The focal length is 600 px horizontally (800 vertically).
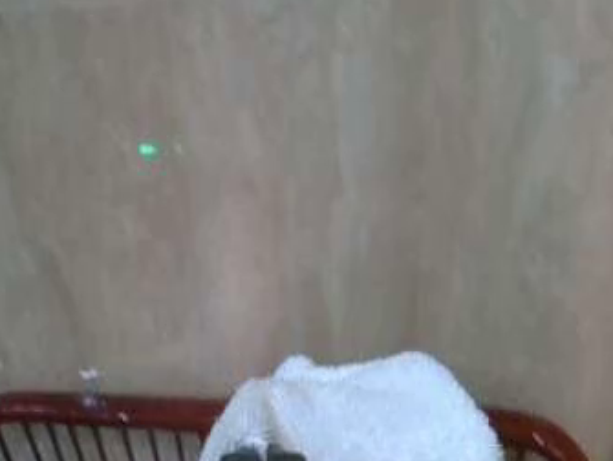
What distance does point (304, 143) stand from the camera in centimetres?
30.1

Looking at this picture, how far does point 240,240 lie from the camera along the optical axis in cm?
32.7

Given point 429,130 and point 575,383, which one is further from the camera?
point 575,383

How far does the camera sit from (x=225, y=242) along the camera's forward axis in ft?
1.077

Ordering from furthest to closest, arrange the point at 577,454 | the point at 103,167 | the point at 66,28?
the point at 577,454, the point at 103,167, the point at 66,28

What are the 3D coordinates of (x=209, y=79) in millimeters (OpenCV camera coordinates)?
(-48, -54, 285)

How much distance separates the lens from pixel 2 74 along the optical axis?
0.282 metres

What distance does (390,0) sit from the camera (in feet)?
0.885

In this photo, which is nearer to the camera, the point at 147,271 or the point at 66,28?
the point at 66,28

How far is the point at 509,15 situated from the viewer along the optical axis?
273mm

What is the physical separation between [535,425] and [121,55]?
0.283 metres

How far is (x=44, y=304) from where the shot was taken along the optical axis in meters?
0.351

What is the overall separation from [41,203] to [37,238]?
0.064ft

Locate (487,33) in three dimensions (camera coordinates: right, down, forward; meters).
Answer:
(0.078, -0.065, 0.277)

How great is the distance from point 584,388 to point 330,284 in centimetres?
16.3

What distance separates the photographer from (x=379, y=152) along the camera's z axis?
303 mm

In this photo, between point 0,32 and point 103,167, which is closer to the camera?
point 0,32

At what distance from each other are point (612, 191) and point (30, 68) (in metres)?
0.291

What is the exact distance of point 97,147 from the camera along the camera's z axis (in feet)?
0.989

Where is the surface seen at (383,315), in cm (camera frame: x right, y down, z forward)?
(4.3, 3.7, 35.0)

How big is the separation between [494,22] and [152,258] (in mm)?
197

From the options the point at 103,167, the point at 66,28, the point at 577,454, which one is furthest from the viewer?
the point at 577,454

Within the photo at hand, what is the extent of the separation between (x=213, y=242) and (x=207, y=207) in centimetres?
1.8
